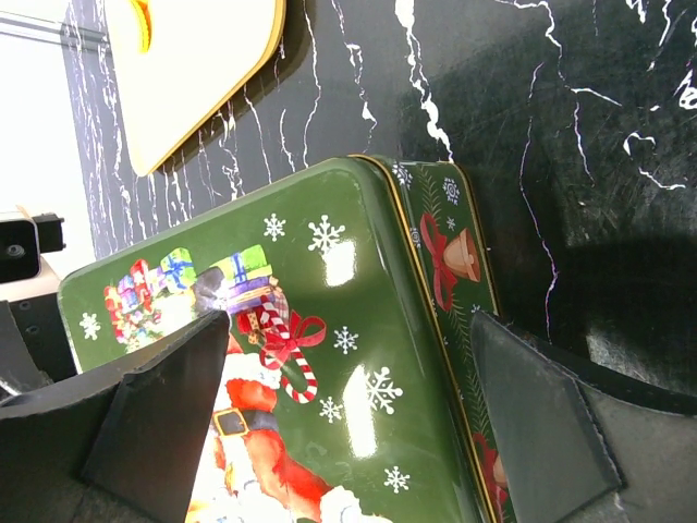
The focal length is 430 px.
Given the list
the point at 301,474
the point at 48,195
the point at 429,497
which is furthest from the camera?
the point at 48,195

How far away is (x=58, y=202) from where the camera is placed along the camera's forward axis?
74.0 centimetres

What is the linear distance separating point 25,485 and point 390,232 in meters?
0.10

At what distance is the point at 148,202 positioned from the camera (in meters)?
0.48

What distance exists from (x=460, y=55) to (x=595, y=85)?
5.7 centimetres

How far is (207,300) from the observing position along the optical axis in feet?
0.53

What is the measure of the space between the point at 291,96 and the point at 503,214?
159mm

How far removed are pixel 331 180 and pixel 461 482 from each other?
3.95 inches

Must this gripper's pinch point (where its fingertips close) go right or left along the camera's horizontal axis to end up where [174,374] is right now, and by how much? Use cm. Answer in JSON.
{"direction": "left", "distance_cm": 4.3}

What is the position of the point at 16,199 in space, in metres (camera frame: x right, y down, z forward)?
(-0.561, -0.111, 0.704)

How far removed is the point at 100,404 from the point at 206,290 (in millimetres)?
88

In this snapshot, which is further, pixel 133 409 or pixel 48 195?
pixel 48 195

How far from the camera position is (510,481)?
4.49 inches

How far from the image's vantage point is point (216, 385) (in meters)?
0.14

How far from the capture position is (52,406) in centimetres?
7.0

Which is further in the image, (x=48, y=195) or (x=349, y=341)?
(x=48, y=195)

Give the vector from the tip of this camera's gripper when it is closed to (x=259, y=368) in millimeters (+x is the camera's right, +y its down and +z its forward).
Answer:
(-32, 18, 6)

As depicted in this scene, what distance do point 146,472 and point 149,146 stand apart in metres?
0.42

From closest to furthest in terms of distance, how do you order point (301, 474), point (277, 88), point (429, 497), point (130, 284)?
1. point (429, 497)
2. point (301, 474)
3. point (130, 284)
4. point (277, 88)

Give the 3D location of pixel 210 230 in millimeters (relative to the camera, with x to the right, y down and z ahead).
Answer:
(-53, -13, 158)

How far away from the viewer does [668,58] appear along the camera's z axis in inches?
4.94

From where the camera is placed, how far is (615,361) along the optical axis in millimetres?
146

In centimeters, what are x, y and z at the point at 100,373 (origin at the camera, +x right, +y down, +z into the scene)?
(-5.5, 2.3, 9.2)

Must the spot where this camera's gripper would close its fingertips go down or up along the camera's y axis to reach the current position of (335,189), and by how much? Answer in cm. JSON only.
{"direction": "up", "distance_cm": 4.4}

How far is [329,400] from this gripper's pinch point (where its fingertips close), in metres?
0.03

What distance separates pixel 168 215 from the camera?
0.44 m

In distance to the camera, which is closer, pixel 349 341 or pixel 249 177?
pixel 349 341
